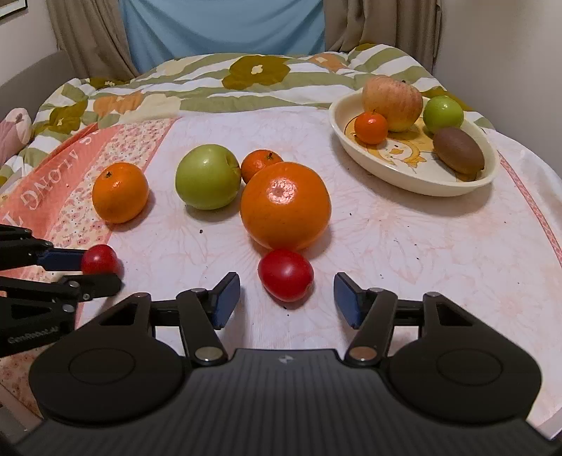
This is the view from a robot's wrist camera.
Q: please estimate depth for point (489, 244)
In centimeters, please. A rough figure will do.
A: Looks like 18 cm.
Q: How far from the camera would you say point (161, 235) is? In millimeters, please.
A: Maybe 201 mm.
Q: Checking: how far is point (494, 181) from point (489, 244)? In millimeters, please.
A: My estimate is 107 mm.
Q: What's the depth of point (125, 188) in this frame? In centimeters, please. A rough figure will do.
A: Roughly 19 cm.
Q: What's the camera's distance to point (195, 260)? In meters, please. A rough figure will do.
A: It's about 0.18 m away.
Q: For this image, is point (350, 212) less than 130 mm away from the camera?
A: No.
